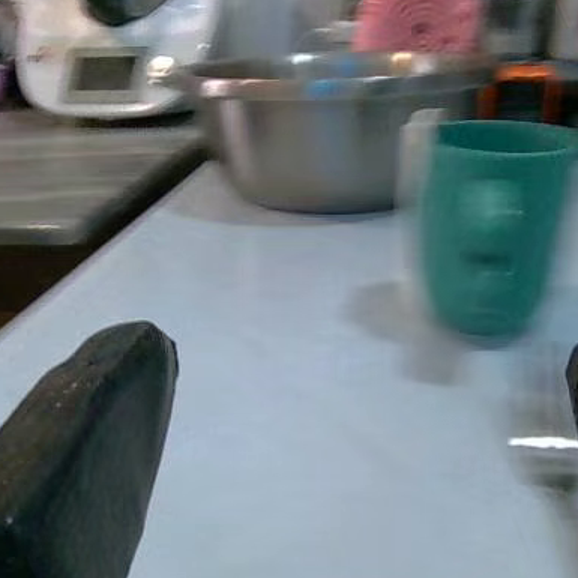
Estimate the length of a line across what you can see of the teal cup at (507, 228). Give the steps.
True size ≈ 6.1 cm
Edge pixels: (418, 197), (557, 245)
Size in the image = √((557 - 418)² + (245 - 197)²) = 147 px
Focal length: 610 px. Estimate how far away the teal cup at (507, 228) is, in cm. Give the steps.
Depth = focal length × true size / size in the image = 610 × 6.1 / 147 = 25.3 cm
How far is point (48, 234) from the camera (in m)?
0.466
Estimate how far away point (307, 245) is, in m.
0.412
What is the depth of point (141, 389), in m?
0.084
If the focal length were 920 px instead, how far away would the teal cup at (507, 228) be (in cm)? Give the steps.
Depth = focal length × true size / size in the image = 920 × 6.1 / 147 = 38.2 cm
